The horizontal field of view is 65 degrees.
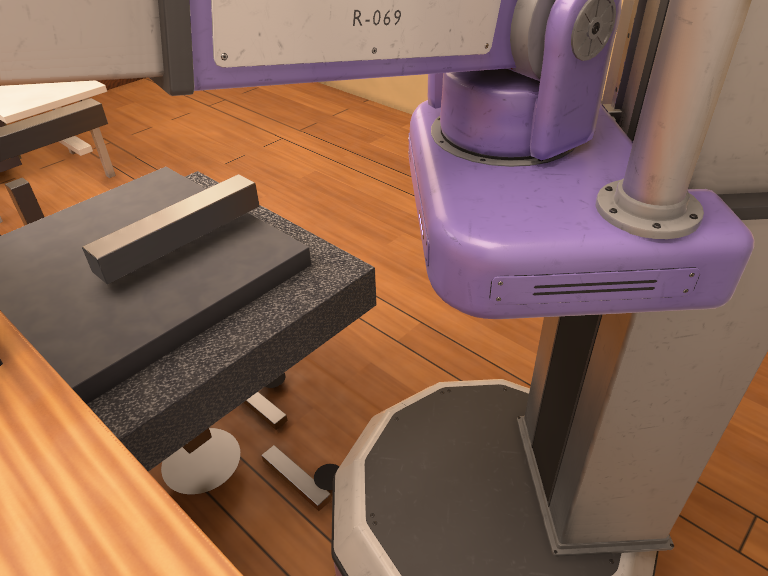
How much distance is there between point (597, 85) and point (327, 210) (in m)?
1.800

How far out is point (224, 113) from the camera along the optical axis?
305.9 centimetres

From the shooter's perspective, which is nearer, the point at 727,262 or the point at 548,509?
the point at 727,262

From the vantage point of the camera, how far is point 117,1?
1.141 ft

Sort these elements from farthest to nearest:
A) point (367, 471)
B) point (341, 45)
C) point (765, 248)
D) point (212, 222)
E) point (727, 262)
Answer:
1. point (367, 471)
2. point (212, 222)
3. point (765, 248)
4. point (727, 262)
5. point (341, 45)

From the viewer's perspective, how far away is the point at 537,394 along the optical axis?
1.090 metres

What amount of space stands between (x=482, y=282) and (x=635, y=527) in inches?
26.63

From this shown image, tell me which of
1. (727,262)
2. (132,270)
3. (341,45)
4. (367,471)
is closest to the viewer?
(341,45)

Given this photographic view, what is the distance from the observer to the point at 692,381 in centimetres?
74.8

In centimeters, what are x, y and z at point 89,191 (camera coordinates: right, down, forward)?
(-121.4, -39.8, 247.9)

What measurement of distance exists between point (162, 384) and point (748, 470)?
4.317ft

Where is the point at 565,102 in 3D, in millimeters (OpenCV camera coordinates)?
(169, -172, 559)

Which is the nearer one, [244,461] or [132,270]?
[132,270]

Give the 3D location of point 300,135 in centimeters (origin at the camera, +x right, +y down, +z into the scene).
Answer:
(-39.4, -72.0, 284.0)

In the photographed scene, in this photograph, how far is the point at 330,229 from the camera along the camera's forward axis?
221.9 cm

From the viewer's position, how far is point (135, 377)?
0.875 meters

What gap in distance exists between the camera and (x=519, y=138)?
596mm

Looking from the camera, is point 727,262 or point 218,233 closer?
point 727,262

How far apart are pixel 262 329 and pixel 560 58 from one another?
60.7cm

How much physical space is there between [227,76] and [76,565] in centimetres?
41.2

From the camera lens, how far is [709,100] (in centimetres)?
44.9

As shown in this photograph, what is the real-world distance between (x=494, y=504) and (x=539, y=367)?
259mm

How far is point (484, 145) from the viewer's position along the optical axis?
60.9 centimetres
